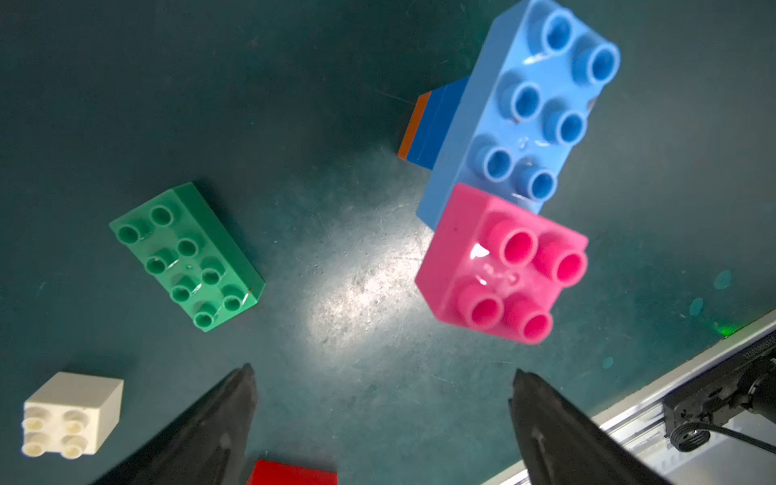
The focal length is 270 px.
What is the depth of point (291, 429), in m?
0.19
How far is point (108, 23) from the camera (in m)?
0.11
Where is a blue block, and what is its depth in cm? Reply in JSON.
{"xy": [545, 68], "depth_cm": 7.1}
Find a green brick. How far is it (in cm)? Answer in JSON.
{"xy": [173, 233], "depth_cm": 12.2}
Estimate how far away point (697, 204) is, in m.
0.19
